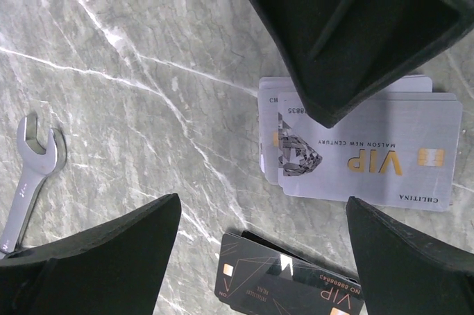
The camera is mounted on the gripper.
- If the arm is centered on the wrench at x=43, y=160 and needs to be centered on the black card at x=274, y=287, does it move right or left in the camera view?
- right
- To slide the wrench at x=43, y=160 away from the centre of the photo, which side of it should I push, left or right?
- right
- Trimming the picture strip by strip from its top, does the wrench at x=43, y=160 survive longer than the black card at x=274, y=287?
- no
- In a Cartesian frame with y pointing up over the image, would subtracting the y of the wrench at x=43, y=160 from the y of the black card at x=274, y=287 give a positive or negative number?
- negative
